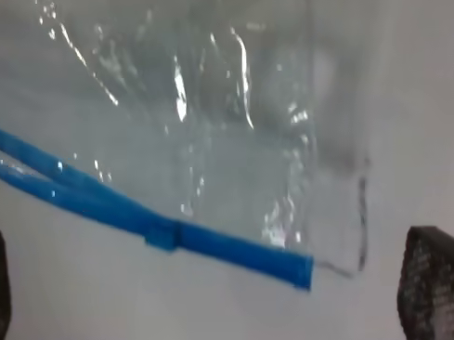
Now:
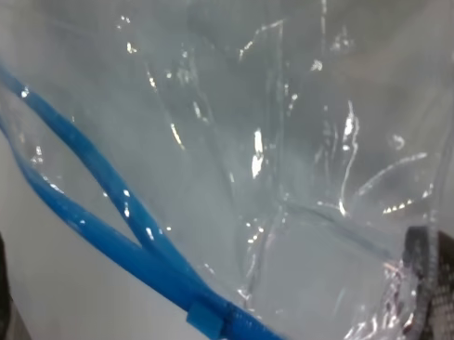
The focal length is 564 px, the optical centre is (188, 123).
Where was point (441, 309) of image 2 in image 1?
on the gripper
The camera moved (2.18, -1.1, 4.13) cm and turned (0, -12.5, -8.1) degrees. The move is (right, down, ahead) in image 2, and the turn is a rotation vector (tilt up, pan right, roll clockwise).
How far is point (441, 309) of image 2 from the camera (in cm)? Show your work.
Same point in image 1: it moves with the camera, so can't triangulate
Depth by eye ~ 11.5 cm
